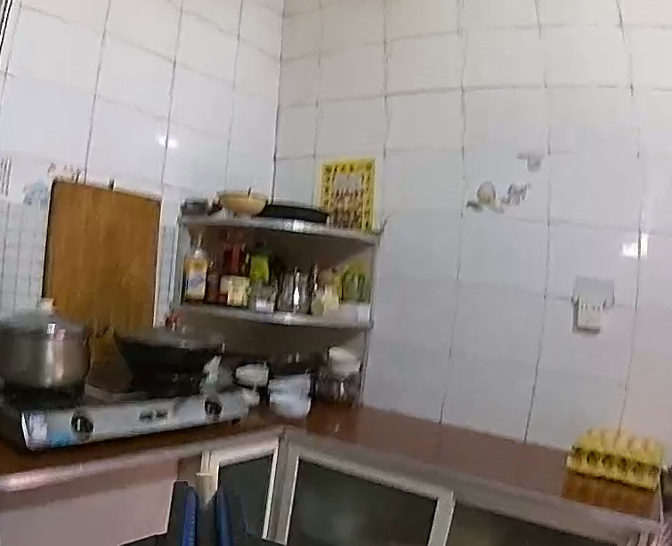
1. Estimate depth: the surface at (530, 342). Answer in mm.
1750mm
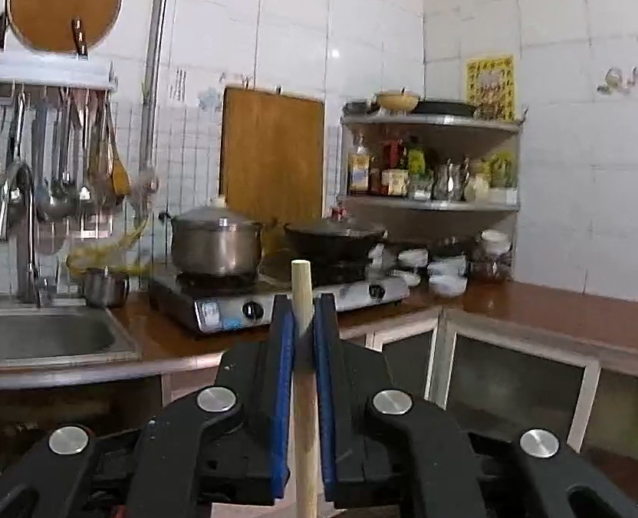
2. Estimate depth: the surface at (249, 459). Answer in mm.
74mm
